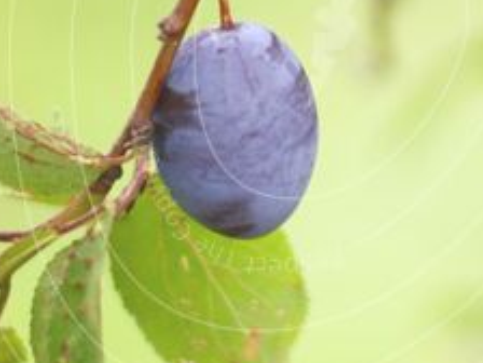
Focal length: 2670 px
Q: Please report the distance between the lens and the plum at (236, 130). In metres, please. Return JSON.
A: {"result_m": 0.433}
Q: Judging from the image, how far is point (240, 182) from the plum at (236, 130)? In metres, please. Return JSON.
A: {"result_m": 0.008}
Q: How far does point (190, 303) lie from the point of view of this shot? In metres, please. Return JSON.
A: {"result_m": 0.448}
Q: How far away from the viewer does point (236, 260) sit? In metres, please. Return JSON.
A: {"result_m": 0.456}
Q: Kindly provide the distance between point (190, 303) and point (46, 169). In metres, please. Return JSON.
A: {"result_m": 0.034}
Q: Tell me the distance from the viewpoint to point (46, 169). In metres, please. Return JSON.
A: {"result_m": 0.438}
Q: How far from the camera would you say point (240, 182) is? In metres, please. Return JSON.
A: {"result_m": 0.433}
